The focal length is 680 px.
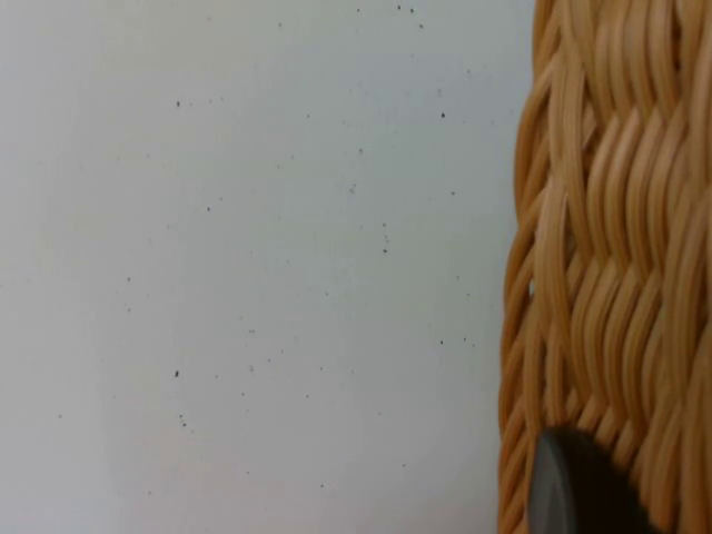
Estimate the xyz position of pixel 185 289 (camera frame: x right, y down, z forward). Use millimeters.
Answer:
(-48, 3, 187)

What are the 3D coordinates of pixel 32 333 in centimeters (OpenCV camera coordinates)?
(-8.1, 1.3, 17.1)

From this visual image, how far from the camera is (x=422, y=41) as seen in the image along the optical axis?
0.698 ft

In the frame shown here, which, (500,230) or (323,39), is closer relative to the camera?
(323,39)

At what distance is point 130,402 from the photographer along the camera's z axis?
184mm

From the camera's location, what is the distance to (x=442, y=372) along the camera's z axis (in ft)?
0.750

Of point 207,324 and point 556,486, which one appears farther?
point 207,324

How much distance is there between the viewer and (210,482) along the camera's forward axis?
7.72 inches

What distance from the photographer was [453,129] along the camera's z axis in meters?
0.221

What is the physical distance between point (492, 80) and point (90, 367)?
15.1 cm

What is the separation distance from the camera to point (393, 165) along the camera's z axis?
212 millimetres

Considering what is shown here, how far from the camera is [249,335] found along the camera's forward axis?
19.7cm

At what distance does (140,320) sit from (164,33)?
75mm

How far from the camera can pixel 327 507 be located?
0.702 ft

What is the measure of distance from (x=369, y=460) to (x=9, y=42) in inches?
6.05
